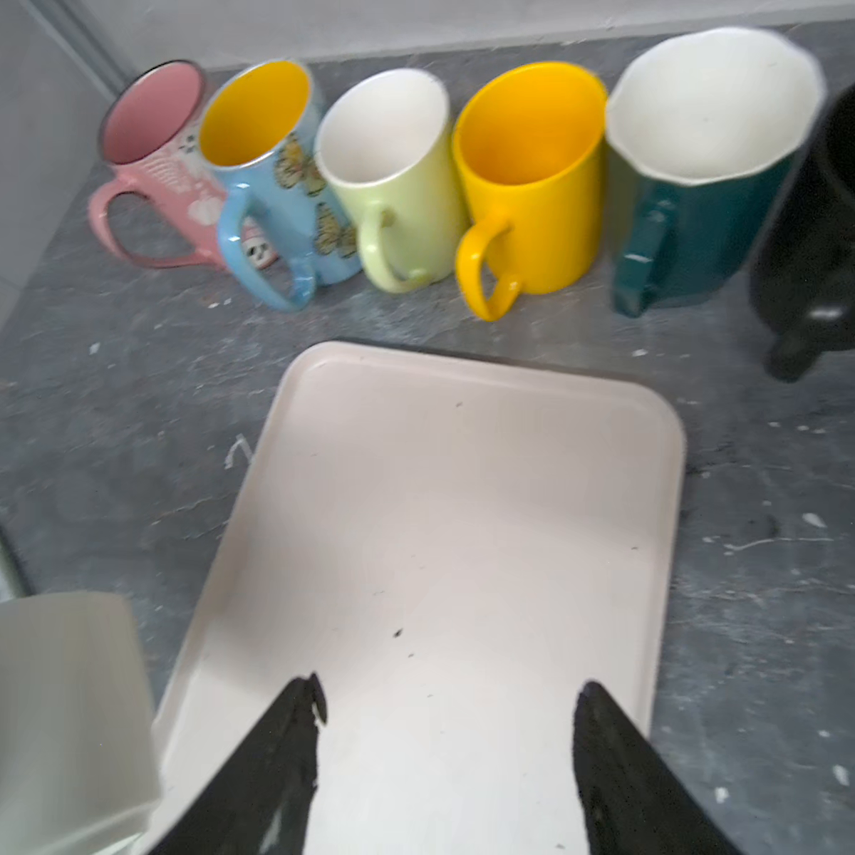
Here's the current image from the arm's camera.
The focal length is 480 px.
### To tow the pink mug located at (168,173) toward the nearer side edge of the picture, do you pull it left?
Yes

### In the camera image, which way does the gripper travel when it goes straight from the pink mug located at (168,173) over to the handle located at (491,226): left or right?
Right

